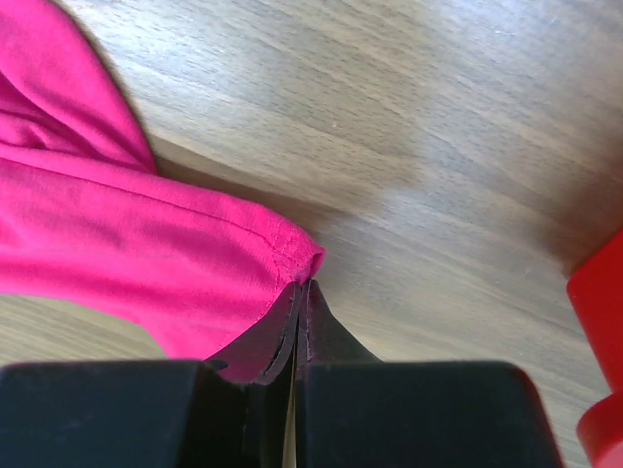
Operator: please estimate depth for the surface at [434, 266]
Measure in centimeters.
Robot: 17.6 centimeters.
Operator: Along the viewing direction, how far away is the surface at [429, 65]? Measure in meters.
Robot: 0.130 meters.
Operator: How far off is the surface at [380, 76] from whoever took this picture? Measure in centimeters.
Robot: 13.4 centimeters.
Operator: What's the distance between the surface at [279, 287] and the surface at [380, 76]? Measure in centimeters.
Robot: 9.7 centimeters.
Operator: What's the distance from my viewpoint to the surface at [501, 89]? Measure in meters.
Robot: 0.131 meters.
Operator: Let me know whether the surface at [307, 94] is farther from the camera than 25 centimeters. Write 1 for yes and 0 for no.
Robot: 0
